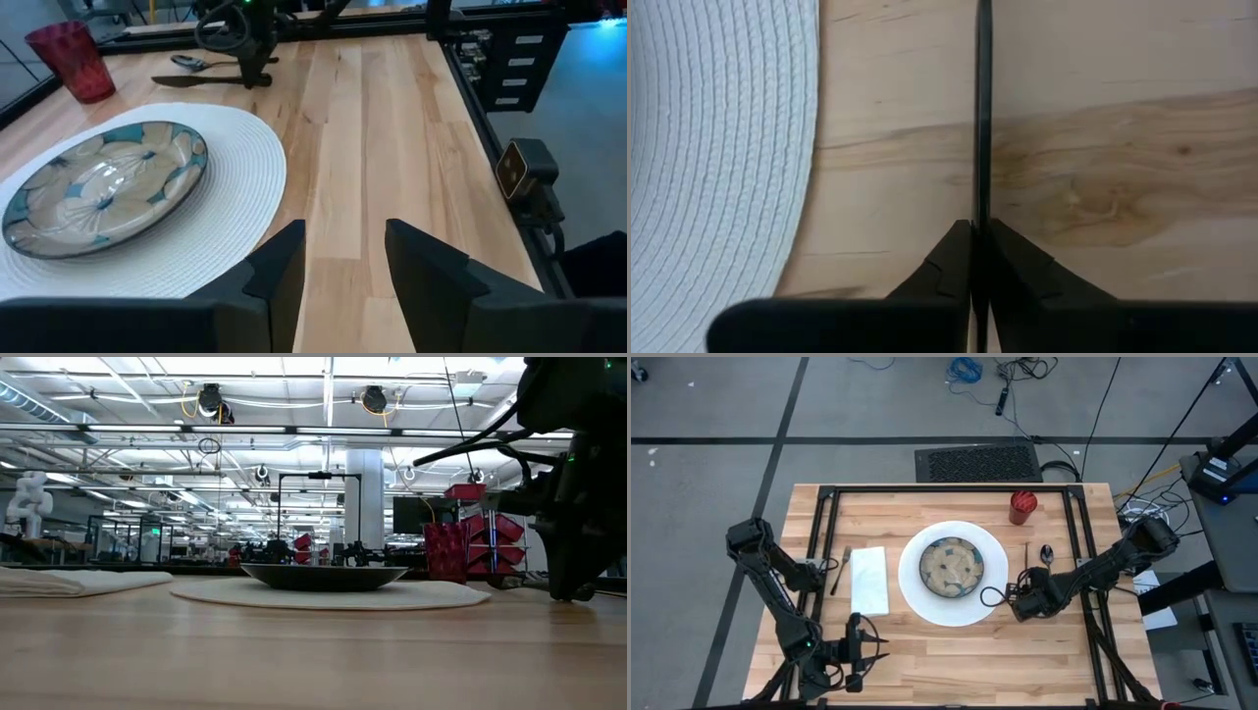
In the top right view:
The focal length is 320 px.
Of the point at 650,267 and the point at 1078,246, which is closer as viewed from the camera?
the point at 1078,246

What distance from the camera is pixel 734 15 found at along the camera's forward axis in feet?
0.358

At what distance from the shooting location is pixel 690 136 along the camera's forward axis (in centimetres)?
11.5

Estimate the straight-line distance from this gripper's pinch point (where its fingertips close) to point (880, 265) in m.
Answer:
0.036

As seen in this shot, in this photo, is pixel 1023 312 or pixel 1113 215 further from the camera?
pixel 1113 215

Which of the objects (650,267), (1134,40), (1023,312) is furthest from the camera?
(650,267)

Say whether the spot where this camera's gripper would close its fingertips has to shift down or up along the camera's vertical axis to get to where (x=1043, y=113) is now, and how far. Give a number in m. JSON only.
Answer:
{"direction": "up", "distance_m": 0.039}

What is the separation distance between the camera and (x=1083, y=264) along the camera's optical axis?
101 mm

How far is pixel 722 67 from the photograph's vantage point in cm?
11.1

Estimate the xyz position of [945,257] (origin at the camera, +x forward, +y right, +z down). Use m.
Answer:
(0.074, 0.000, 0.018)

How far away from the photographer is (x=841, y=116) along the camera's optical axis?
109mm

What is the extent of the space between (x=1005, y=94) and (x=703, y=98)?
0.107m

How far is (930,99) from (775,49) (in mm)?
57

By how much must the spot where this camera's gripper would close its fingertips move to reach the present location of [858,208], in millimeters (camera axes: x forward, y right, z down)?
(2, -41, -8)

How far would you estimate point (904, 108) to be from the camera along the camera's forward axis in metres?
0.105

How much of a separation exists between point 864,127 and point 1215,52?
10.8 cm

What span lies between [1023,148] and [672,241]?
0.137 metres

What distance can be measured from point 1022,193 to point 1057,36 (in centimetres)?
4.9

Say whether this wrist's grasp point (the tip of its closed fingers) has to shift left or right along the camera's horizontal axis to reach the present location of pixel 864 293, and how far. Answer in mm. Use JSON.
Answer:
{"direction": "left", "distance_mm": 40}

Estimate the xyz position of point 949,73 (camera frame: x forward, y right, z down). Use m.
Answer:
(0.102, 0.001, -0.034)

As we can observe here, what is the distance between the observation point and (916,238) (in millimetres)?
109

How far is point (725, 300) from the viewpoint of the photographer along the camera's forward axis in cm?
12.2

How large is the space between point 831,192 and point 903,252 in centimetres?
3.3

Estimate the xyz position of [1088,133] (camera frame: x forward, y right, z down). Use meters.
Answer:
(0.097, 0.043, -0.014)

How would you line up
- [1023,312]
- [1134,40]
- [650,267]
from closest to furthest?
[1023,312]
[1134,40]
[650,267]

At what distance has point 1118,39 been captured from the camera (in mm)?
93

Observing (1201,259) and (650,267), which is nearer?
(1201,259)
